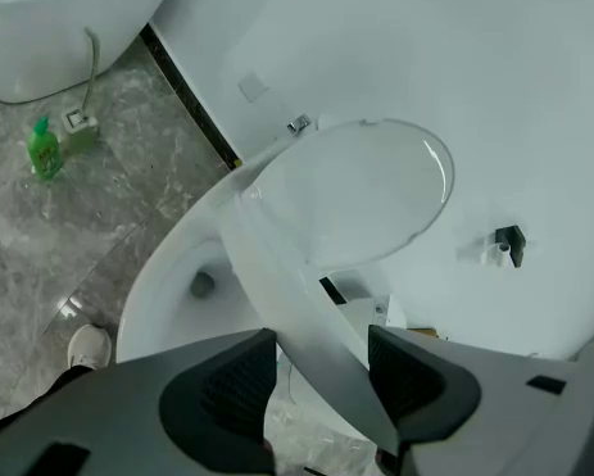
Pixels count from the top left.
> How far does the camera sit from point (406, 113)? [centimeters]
It's 46.5 centimeters away.
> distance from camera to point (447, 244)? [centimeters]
About 69.2 centimeters.
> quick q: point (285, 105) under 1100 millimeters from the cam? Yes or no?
Yes
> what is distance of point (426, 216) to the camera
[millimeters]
Roughly 375 millimeters from the viewpoint.
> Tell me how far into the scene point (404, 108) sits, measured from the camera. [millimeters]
Roughly 456 millimeters from the viewpoint.
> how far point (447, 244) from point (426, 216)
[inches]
Estimated: 18.9 inches.
